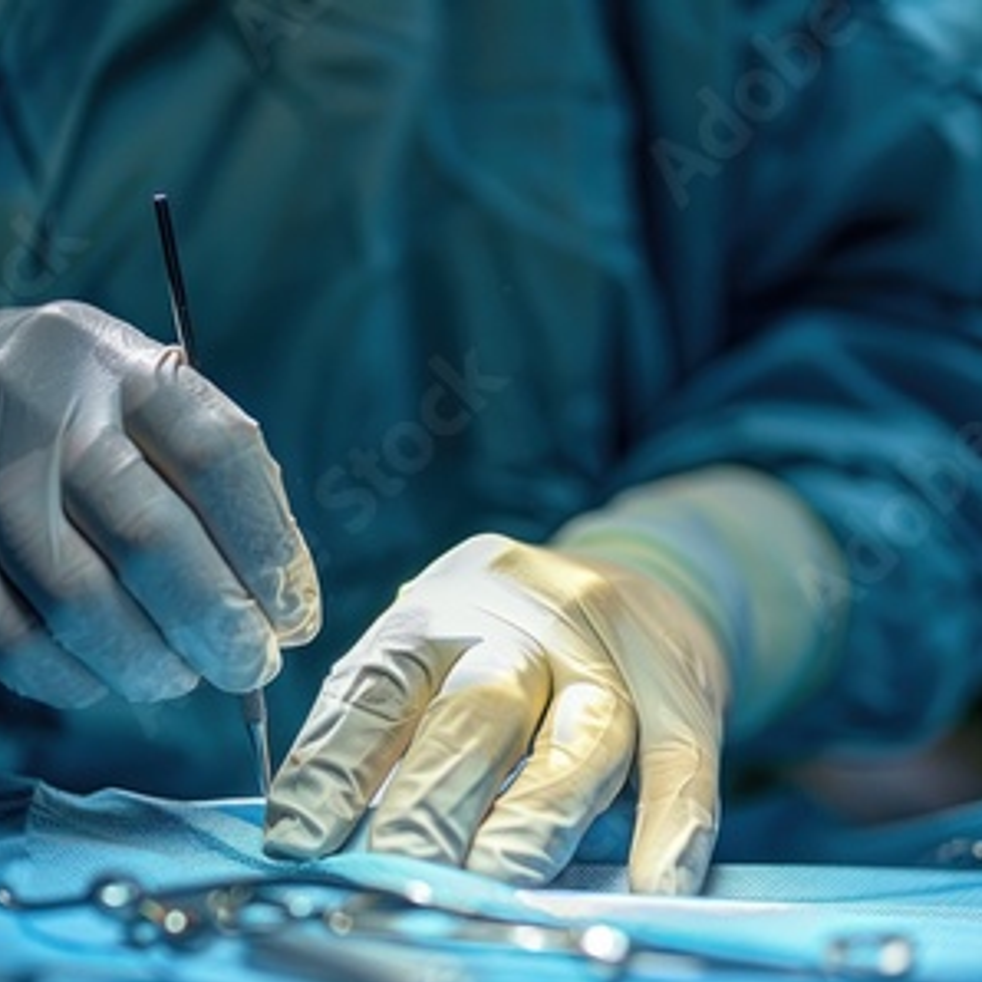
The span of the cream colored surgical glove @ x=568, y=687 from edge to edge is 10.9 cm.
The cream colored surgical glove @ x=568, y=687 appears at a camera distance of 89.1 cm.
